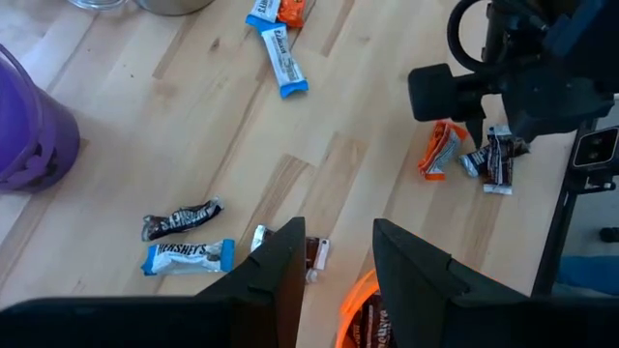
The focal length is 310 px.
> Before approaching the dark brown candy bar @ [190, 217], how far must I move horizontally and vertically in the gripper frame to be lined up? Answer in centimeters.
Left 13.6 cm, then down 9.2 cm
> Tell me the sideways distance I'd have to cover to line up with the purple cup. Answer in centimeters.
Left 25.3 cm
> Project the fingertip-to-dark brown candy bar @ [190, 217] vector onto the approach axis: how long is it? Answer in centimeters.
Approximately 18.9 cm
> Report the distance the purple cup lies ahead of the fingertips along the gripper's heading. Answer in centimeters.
Approximately 17.5 cm
